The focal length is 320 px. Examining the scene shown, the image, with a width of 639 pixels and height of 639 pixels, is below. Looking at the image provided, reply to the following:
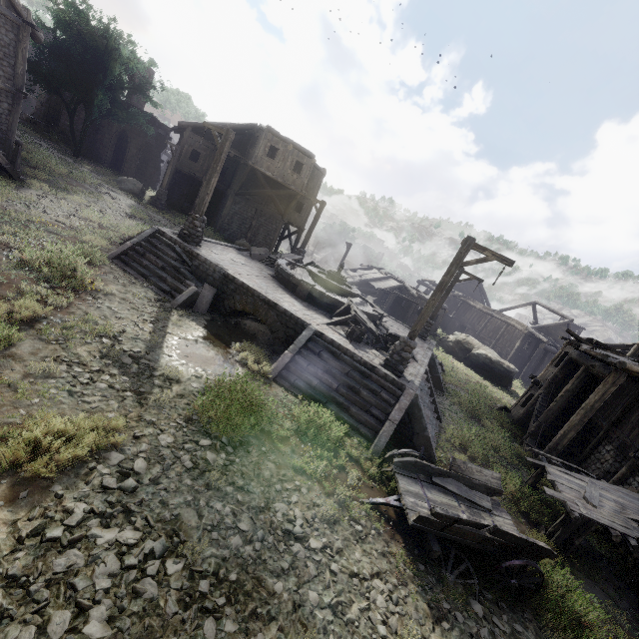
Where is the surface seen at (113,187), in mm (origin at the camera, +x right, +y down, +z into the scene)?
(-15246, -9782, 23625)

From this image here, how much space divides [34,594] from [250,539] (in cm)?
249

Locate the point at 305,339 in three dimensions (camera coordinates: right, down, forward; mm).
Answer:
(-470, 664, 10367)

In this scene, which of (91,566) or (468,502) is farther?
(468,502)

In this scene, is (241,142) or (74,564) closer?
(74,564)

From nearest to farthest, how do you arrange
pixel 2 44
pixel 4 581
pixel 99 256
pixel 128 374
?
pixel 4 581, pixel 128 374, pixel 99 256, pixel 2 44

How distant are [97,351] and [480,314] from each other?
39.4 metres

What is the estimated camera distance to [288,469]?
6.53 meters

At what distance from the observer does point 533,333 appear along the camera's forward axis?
1261 inches

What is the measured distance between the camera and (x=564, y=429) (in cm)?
1238

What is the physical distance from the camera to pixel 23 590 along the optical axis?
325cm

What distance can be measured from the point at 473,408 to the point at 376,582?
485 inches

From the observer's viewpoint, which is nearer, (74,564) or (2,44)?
(74,564)

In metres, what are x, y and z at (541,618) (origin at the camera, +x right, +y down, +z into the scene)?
(4.13, 5.55, 5.93)

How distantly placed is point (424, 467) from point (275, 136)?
1009 inches

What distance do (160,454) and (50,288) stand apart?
6.23m

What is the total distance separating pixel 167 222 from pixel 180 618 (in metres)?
24.3

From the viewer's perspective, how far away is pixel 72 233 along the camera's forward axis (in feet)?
40.7

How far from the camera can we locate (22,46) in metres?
15.0

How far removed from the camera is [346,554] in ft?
17.7

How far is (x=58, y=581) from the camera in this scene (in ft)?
11.3

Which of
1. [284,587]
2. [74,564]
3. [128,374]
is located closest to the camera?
[74,564]

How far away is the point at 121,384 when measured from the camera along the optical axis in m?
6.49
